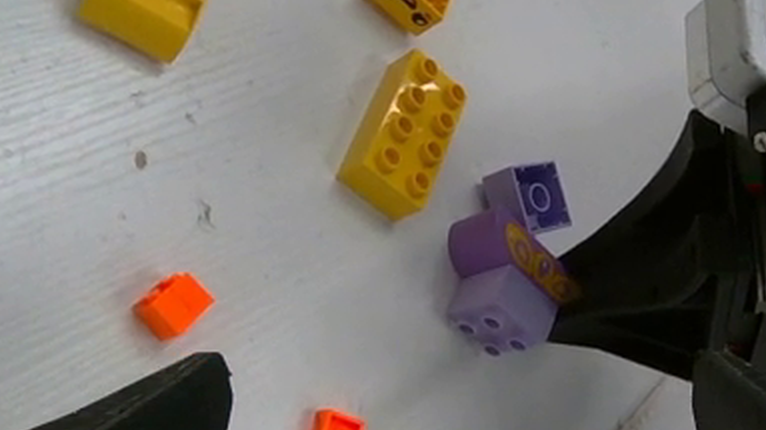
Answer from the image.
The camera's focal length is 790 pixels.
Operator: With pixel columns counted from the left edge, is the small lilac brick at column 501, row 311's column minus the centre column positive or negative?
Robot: positive
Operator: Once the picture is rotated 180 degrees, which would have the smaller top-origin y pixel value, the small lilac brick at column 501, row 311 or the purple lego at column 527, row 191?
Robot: the small lilac brick
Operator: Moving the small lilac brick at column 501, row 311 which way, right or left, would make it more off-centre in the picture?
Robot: right
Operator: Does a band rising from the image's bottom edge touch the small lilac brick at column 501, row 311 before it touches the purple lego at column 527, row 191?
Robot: yes
